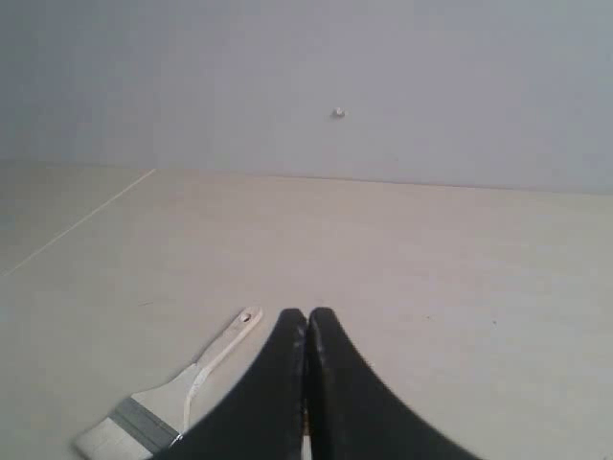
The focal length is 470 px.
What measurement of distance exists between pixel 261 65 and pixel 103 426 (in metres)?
0.529

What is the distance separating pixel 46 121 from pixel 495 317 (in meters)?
1.021

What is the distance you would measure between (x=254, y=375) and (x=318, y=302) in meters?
0.489

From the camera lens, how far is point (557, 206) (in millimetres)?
611

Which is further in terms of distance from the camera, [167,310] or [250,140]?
[250,140]

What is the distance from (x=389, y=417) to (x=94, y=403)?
0.530 meters

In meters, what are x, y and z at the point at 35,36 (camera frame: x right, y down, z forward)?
(-0.521, -0.335, 0.922)

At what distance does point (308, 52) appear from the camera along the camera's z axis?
68.7cm

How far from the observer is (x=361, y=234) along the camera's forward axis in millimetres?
658

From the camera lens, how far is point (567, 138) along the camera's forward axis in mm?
593

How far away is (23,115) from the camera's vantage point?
3.613ft

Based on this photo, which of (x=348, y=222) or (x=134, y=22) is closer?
(x=348, y=222)

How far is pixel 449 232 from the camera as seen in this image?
24.30 inches

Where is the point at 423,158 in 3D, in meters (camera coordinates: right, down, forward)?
(0.176, -0.077, 0.703)

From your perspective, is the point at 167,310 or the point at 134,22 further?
the point at 134,22

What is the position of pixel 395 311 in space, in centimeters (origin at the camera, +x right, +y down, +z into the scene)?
(10.0, 11.3, 52.6)

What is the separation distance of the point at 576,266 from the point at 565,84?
0.213 m

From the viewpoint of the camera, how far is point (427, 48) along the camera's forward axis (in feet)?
1.993

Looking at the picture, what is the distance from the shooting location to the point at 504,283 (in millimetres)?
524

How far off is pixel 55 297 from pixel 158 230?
18.0 cm

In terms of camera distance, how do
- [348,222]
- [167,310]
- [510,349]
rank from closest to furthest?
[510,349]
[167,310]
[348,222]

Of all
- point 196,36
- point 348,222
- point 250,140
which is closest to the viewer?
point 348,222

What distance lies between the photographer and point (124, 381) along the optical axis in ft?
1.733
